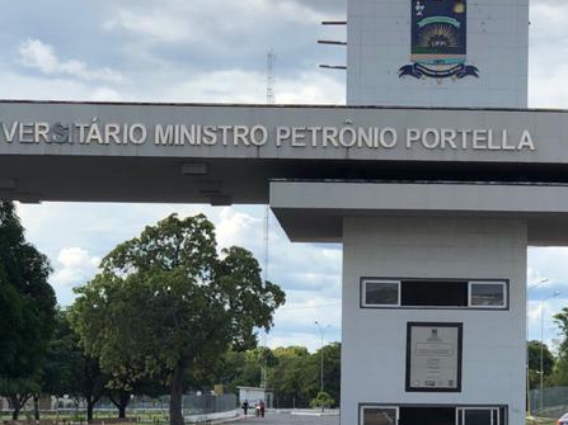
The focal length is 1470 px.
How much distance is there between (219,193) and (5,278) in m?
9.08

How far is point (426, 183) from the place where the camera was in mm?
30383

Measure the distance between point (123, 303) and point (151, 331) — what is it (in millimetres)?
2100

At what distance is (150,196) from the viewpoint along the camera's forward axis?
125 ft

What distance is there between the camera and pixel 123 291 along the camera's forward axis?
79.9m

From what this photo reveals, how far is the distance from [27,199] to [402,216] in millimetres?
11303

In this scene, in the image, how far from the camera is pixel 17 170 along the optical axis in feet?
110

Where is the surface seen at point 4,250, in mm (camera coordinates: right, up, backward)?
(-8495, -1187, -45895)

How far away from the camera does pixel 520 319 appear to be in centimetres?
3140

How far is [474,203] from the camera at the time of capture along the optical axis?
99.8ft

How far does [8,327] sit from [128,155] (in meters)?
11.9

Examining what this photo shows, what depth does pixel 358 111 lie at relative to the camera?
3149 centimetres

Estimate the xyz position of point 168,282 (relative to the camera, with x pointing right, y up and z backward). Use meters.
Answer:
(-6.18, -3.77, -79.79)

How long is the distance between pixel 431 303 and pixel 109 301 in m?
50.9

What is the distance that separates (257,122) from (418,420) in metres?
7.26

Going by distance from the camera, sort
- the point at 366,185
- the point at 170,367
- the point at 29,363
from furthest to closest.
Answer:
the point at 170,367, the point at 29,363, the point at 366,185

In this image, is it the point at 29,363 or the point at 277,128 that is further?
the point at 29,363

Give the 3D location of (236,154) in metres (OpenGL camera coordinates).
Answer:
(-0.98, 1.22, -31.35)

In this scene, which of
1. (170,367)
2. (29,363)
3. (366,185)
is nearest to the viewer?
(366,185)

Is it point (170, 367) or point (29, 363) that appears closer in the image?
point (29, 363)

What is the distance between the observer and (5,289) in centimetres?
4171

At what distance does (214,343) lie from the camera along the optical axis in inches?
3155
